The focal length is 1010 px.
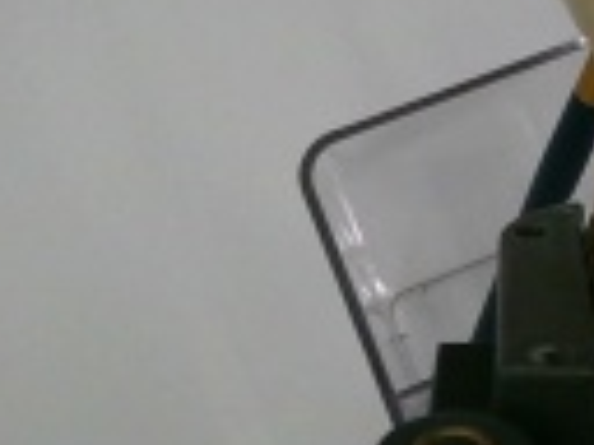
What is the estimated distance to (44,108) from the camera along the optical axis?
300 millimetres

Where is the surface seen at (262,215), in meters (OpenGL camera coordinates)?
(-0.008, 0.002, -0.277)

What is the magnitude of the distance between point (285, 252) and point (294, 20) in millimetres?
69

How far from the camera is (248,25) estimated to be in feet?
0.973

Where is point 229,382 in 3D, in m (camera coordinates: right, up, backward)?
(-0.015, -0.040, -0.265)

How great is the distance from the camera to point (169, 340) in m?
0.271

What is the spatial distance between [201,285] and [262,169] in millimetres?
35

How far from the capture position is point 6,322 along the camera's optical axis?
28.2cm

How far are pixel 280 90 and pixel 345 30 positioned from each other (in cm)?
2.5

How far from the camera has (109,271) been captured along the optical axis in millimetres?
281

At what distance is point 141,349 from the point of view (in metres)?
0.272

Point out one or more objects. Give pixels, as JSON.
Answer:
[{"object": "clear compartment organizer", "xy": [382, 201]}]

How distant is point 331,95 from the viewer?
0.284 metres

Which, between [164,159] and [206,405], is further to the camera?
[164,159]

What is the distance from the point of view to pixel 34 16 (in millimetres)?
311

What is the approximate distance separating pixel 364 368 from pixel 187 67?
100 millimetres

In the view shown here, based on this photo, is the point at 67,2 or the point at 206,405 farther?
the point at 67,2
